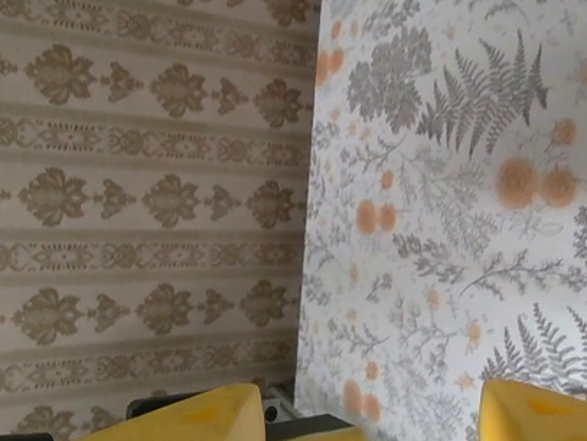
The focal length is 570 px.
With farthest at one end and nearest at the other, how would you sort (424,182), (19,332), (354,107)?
(19,332) → (354,107) → (424,182)

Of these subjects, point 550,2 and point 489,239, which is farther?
point 489,239

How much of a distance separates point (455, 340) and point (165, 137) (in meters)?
0.446

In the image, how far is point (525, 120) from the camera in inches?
16.13

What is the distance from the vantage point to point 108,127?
70.6cm

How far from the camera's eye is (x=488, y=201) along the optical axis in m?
0.445

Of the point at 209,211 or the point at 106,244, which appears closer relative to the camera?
the point at 106,244

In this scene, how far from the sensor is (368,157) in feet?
2.000

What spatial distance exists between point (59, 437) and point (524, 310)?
0.584 meters

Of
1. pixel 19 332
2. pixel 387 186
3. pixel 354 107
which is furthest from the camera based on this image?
pixel 19 332

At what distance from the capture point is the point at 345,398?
649mm

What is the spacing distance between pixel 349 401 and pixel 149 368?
0.909 ft

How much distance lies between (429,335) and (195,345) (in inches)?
14.84

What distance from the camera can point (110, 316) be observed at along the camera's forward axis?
73.5cm

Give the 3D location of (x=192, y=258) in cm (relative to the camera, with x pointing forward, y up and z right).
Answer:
(76.9, -4.9, -13.0)

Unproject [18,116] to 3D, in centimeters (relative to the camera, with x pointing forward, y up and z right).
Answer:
(66.5, 11.8, -30.6)

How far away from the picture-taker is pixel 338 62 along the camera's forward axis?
26.52 inches

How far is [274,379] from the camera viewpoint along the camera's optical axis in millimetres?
840

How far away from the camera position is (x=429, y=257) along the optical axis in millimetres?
514

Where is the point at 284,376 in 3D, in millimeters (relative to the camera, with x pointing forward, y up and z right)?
(846, -229, -10)

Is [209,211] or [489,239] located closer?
[489,239]

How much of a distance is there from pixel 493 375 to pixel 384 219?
0.201 meters

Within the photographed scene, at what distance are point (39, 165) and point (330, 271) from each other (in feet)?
1.175
